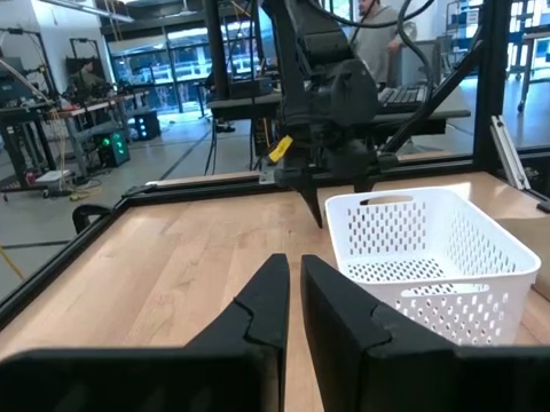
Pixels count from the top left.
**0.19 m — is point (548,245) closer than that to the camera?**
No.

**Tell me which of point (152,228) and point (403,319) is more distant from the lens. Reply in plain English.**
I'd go with point (152,228).

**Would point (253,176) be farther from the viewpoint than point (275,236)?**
Yes.

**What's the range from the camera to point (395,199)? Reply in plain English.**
0.568 m, roughly.

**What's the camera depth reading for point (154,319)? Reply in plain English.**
Approximately 0.406 m.

